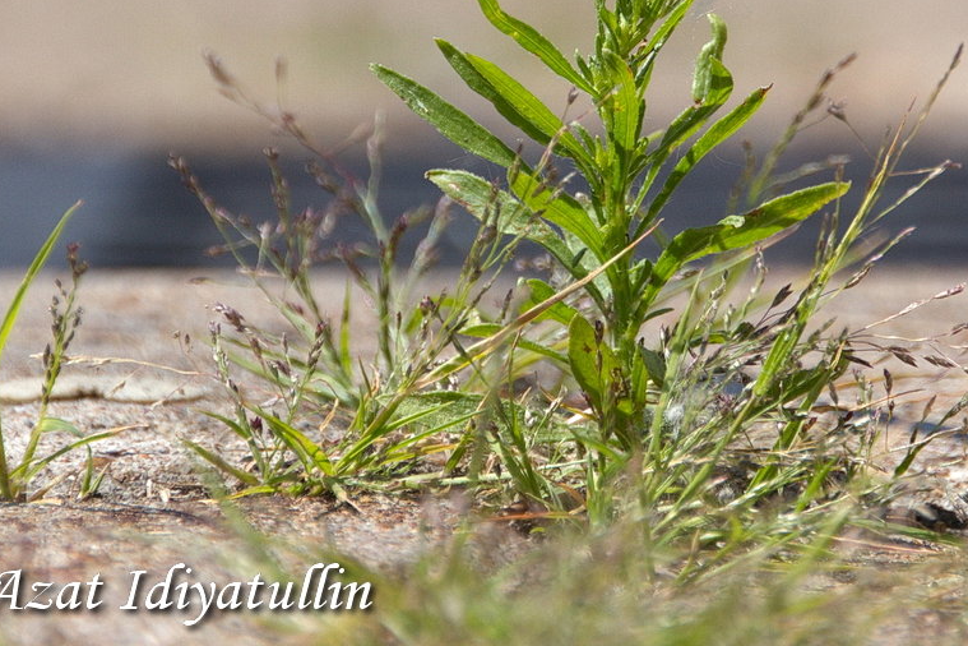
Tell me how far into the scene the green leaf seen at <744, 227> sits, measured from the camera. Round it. 59 cm
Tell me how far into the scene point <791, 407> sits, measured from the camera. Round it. 60 cm
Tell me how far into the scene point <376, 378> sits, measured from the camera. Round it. 61 cm
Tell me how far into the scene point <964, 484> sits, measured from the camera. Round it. 64 cm
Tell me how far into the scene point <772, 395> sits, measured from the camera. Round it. 59 cm
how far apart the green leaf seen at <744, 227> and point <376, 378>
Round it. 11 cm
